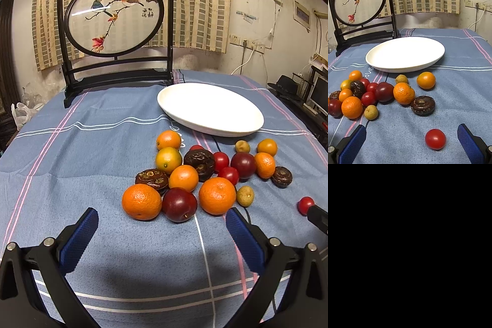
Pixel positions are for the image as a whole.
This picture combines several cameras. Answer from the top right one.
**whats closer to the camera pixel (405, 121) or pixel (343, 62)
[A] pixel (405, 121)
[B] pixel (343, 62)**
[A] pixel (405, 121)

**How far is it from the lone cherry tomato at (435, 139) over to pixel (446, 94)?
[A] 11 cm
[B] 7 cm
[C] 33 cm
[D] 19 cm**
[A] 11 cm

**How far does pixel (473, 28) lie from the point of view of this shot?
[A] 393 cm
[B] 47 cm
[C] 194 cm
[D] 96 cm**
[D] 96 cm

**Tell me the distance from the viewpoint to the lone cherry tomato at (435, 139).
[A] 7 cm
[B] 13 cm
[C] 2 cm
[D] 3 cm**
[B] 13 cm

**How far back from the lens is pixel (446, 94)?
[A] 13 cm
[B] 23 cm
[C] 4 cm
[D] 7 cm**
[B] 23 cm

